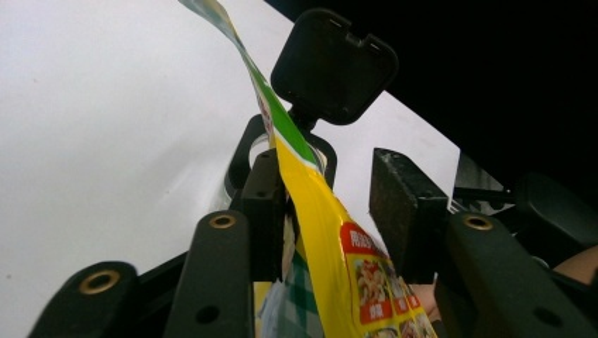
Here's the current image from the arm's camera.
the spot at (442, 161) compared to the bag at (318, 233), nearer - The bag at (318, 233)
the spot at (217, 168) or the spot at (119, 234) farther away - The spot at (217, 168)
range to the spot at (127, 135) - 262 mm
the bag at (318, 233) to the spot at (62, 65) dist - 304 mm
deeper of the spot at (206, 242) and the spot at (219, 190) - The spot at (219, 190)
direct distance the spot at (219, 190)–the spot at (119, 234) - 84 mm
